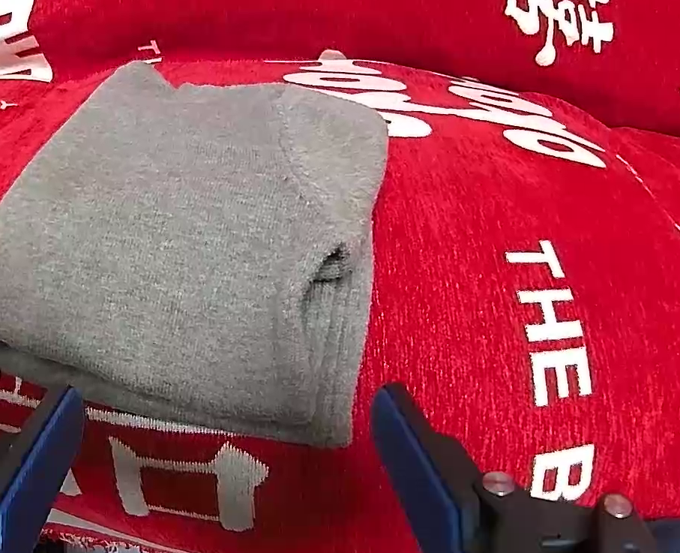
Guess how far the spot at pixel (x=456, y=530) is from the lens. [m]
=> 0.073 m
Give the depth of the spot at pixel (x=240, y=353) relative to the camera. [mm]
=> 181 mm
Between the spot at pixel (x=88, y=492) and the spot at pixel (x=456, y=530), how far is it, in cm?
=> 24.1 cm
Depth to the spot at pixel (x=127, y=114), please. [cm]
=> 27.0 cm
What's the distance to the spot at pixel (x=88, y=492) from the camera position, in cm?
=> 22.3 cm
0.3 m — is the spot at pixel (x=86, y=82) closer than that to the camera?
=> No
